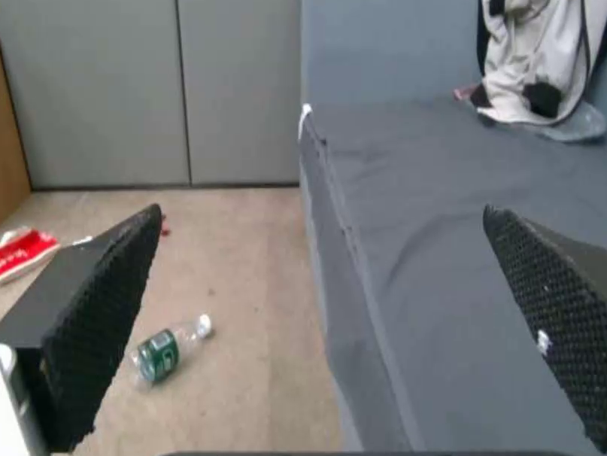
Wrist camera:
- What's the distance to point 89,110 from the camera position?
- It's 1.223 metres away.
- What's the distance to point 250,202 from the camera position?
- It's 1.279 metres away.
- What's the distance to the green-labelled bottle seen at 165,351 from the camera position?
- It's 0.689 metres away.
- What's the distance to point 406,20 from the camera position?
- It's 1.051 metres away.
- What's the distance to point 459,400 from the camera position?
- It's 0.271 metres away.
